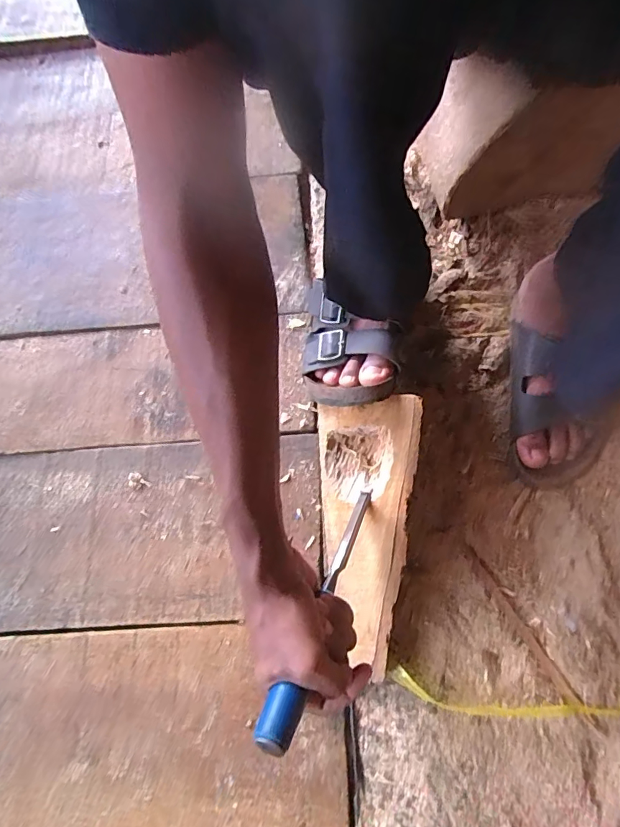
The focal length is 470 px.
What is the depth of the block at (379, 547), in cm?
46.4
